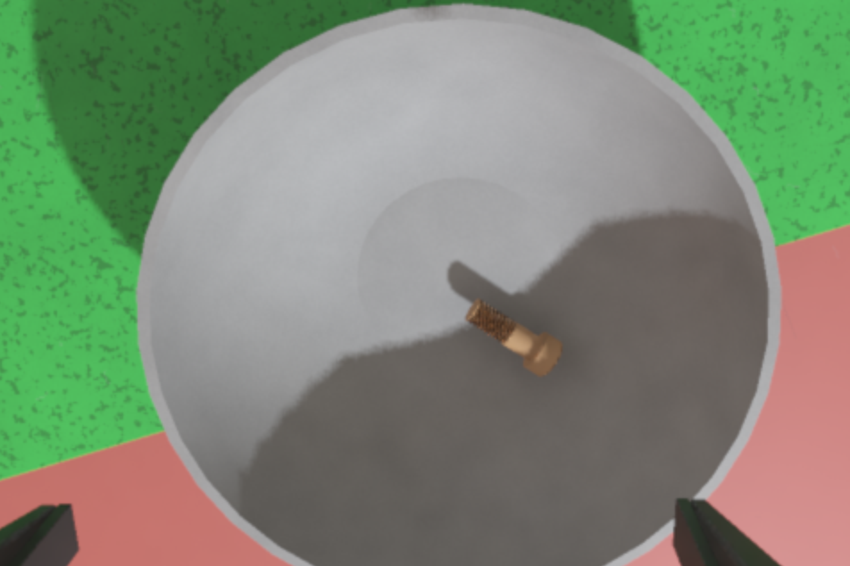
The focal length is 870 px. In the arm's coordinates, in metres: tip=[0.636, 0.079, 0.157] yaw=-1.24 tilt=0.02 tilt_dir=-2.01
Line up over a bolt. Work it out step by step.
Bolt: pixel (516, 338)
Going straight down, the gripper lands at: (410, 297)
Gap right in the image: about 0.032 m
Gap up in the image: about -0.010 m
Image right, in the arm's axes = (cos(yaw), sin(yaw)) = (cos(-1.24), sin(-1.24)) = (0.325, -0.946)
Image up, in the arm's axes = (-sin(yaw), cos(yaw)) = (0.946, 0.325)
Move = gap right * image right + gap up * image up = 0.032 * (0.325, -0.946) + (-0.010) * (0.946, 0.325) = (0.001, -0.034) m
Target = tip + move = (0.636, 0.079) + (0.001, -0.034) = (0.637, 0.045) m
Distance to move = sqrt(0.001^2 + (-0.034)^2) = 0.034 m
Lined up to begin with (within 0.02 m)? 0.034 >= 0.02, so no
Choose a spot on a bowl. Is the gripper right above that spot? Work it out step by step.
Bowl: pixel (381, 270)
Going straight down, the gripper lands at: (410, 297)
Gap right in the image: about -0.009 m
Gap up in the image: about 0.008 m
Image right, in the arm's axes = (cos(yaw), sin(yaw)) = (cos(-1.24), sin(-1.24)) = (0.325, -0.946)
Image up, in the arm's axes = (-sin(yaw), cos(yaw)) = (0.946, 0.325)
Move = gap right * image right + gap up * image up = -0.009 * (0.325, -0.946) + 0.008 * (0.946, 0.325) = (0.005, 0.011) m
Target = tip + move = (0.636, 0.079) + (0.005, 0.011) = (0.641, 0.090) m
Distance to move = sqrt(0.005^2 + 0.011^2) = 0.012 m
Lined up (within 0.02 m)? 0.012 < 0.02, so yes
